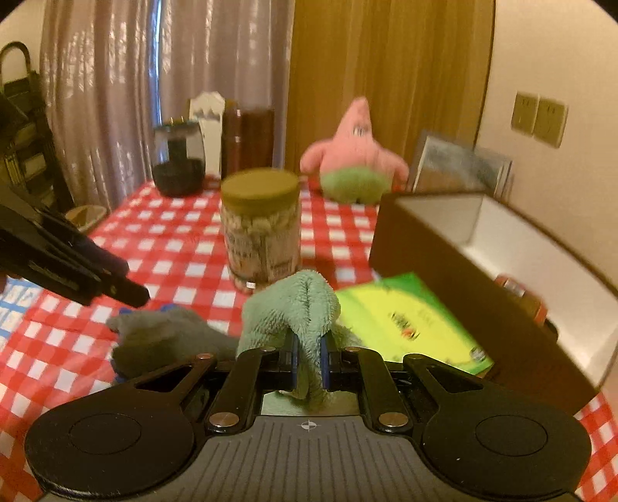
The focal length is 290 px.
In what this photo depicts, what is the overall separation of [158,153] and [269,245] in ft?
1.419

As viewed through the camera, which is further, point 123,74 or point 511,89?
point 123,74

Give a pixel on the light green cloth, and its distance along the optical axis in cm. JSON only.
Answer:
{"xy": [297, 304], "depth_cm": 13.0}

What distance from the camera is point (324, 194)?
61.3 centimetres

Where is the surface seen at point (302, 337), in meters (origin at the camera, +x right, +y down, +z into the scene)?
(-0.003, 0.031, 0.124)

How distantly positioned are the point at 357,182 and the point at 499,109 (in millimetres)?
427

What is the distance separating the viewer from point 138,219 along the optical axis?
49.6 cm

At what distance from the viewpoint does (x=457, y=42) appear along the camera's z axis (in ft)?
1.566

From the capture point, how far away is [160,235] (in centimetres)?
45.9

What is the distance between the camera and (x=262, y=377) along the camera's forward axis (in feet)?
0.295

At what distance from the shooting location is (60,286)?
11.9 centimetres

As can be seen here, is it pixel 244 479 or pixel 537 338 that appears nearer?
pixel 244 479

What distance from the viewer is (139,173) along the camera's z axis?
151.4cm

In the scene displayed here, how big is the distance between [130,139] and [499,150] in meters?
1.804

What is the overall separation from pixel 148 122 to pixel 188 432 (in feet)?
5.768

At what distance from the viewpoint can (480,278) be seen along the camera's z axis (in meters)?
0.235

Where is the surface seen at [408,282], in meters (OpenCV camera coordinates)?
(0.099, 0.015, 0.273)

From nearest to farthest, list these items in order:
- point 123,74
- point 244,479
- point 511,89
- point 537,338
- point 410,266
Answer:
point 244,479
point 537,338
point 410,266
point 511,89
point 123,74
